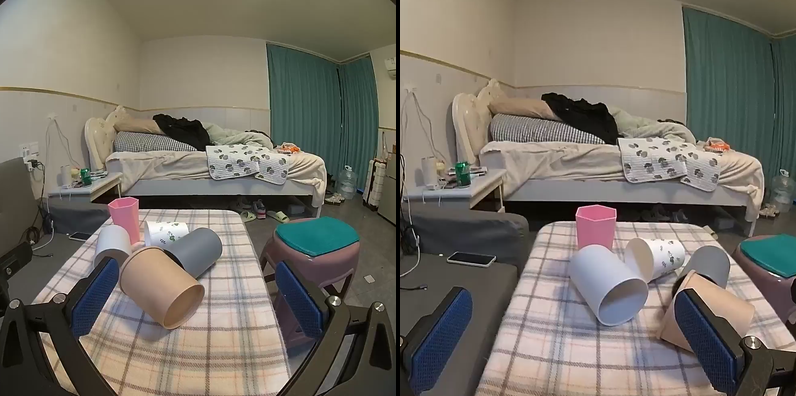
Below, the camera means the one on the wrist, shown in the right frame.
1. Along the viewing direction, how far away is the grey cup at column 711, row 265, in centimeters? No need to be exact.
Roughly 30 cm.
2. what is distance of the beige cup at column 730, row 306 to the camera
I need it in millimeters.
Depth: 208 mm.
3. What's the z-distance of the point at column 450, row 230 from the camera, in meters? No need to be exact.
That's 0.73 m.
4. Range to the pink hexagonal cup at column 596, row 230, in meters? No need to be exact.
0.37 m from the camera.
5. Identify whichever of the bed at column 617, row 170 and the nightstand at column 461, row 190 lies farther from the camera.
The bed is farther.
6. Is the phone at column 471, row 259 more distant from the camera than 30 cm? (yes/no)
yes
